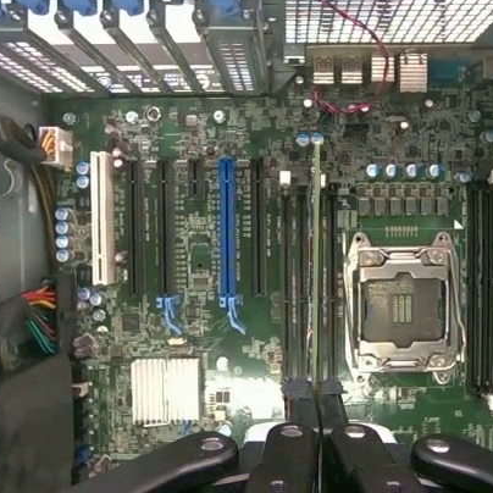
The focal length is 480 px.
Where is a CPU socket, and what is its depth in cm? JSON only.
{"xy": [404, 323], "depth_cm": 31.9}
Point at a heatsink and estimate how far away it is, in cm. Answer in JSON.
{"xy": [165, 385], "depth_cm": 31.5}
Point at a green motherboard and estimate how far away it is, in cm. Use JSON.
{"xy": [389, 172], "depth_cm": 31.3}
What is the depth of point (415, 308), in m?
0.319
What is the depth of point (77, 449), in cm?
31.4
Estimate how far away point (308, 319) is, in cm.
31.9
